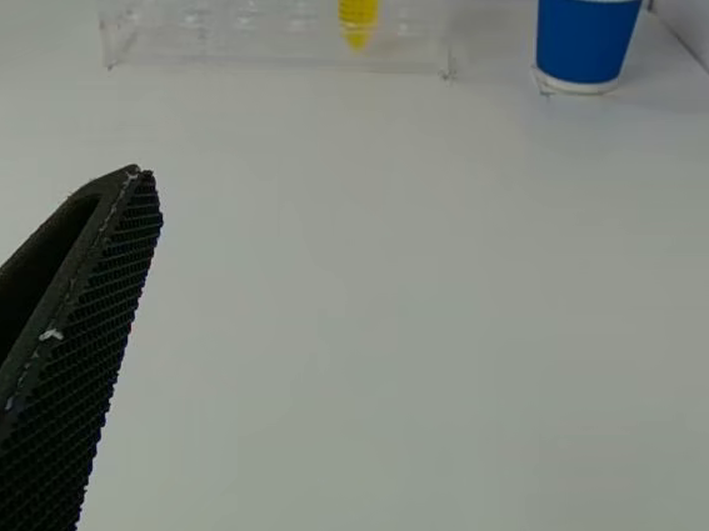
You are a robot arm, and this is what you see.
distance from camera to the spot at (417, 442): 29.6 centimetres
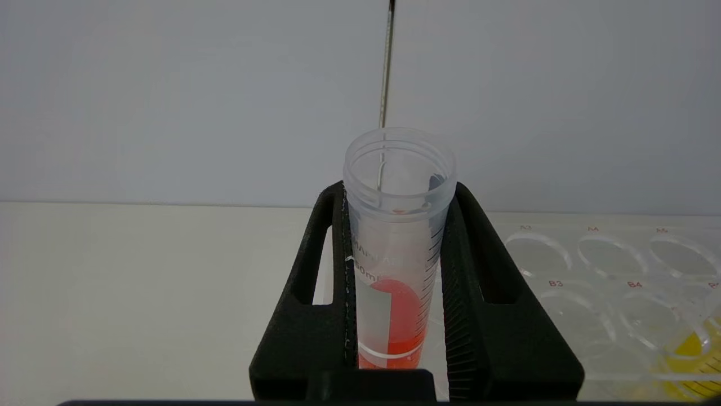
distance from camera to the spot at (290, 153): 27.2 centimetres
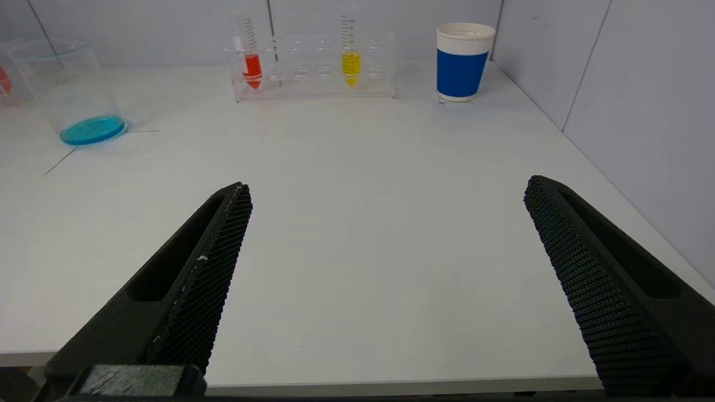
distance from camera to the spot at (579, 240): 9.2 centimetres
